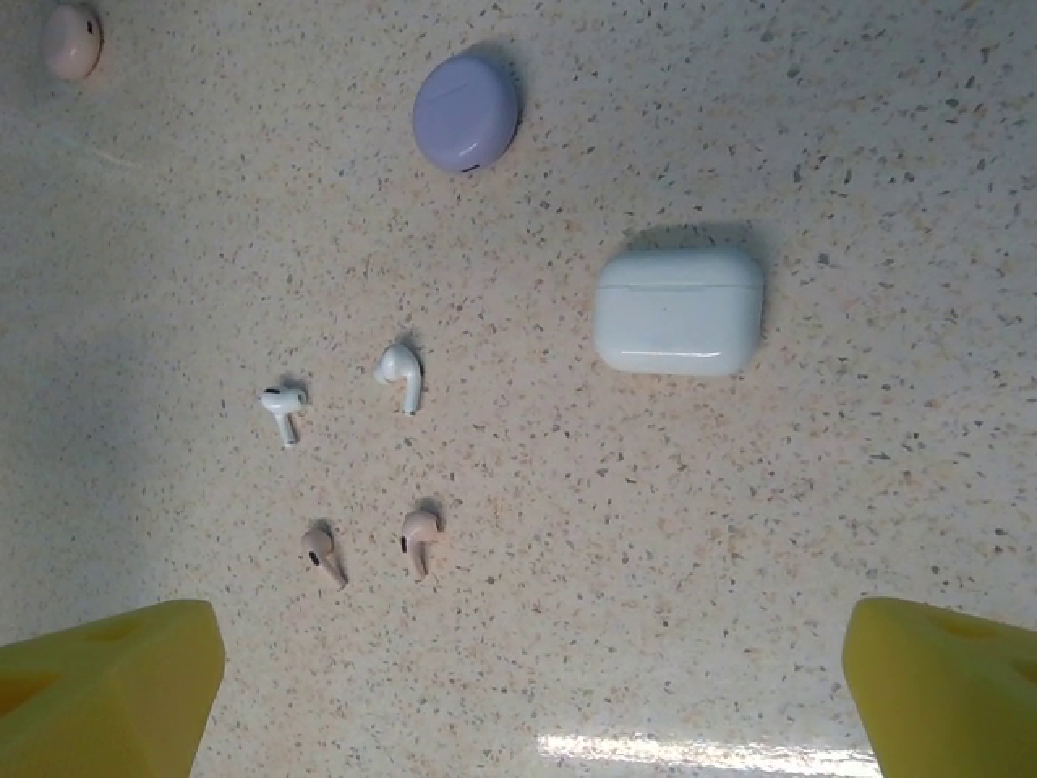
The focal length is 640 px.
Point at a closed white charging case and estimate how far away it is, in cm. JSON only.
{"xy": [678, 312], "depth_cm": 21.8}
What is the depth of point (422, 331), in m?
0.296
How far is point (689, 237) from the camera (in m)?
0.237
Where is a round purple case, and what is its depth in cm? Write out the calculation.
Pixel: (465, 111)
Edges: (465, 52), (465, 170)
Apparent span = 170 - 52 = 118 px
Actual span ≈ 4.9 cm
Distance from the camera = focal length × actual span / apparent span = 640 × 4.9 / 118 = 26.6 cm
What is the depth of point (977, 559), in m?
0.192
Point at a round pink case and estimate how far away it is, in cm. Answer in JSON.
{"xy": [72, 41], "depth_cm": 44.8}
